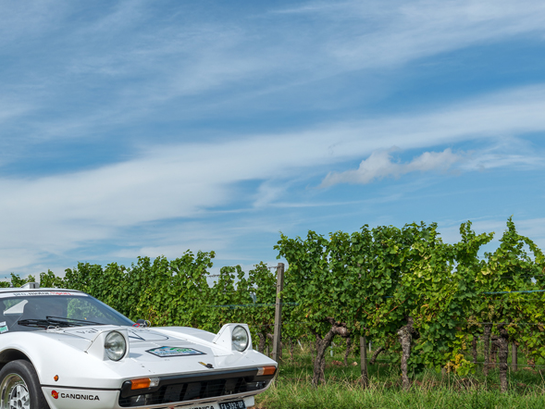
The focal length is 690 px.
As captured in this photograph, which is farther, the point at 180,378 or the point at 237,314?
the point at 237,314

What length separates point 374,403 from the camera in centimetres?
757

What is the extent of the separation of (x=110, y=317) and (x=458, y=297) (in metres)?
6.47

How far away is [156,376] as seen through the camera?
5299 mm

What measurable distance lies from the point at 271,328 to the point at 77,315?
11862mm

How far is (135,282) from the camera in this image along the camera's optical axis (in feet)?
57.4

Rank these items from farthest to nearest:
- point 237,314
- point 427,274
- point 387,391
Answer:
point 237,314 → point 427,274 → point 387,391

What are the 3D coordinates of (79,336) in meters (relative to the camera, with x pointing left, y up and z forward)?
(1.67, -1.14, 5.72)

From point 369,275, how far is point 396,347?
5.76ft

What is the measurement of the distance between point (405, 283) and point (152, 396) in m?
6.79

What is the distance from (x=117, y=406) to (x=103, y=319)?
71.6 inches

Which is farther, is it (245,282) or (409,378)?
(245,282)

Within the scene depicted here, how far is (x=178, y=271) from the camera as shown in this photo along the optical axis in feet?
53.9

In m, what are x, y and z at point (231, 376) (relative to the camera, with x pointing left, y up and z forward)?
(0.35, -1.49, 5.86)

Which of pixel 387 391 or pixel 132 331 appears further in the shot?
pixel 387 391

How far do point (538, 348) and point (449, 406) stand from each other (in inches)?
279

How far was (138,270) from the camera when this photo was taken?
17712 mm

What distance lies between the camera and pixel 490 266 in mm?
13529

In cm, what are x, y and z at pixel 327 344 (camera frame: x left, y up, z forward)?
(-100, -265, 1301)

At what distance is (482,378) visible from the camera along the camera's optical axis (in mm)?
13559

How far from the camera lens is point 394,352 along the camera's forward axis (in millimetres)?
13207

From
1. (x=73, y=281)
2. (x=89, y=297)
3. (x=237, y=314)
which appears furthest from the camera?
(x=73, y=281)

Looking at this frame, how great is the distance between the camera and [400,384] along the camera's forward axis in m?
11.3
